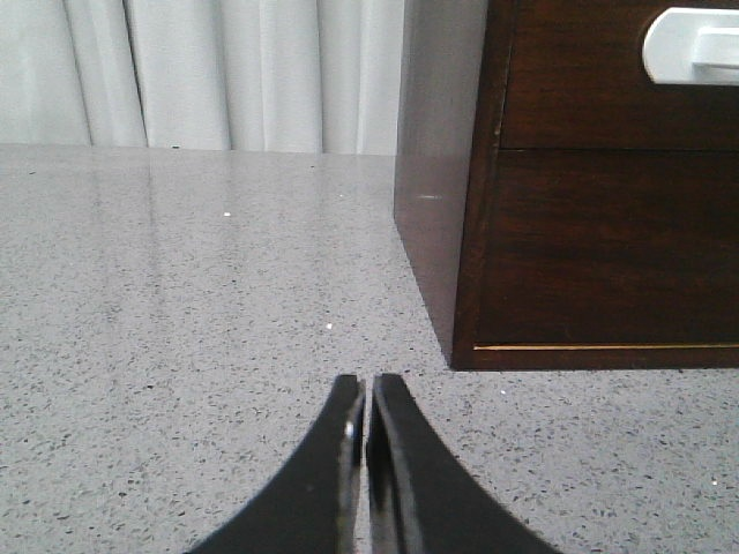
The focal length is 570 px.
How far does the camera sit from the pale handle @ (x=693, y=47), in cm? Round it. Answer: It's roughly 23 cm from the lens.
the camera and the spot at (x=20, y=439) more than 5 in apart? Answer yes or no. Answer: Yes.
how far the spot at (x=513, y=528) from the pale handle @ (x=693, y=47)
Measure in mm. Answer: The distance is about 233 mm.
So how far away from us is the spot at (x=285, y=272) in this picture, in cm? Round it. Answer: Its depth is about 40 cm.
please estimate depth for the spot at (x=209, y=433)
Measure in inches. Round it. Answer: Approximately 10 in.
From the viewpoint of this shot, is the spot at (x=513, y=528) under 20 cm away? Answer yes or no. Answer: Yes.
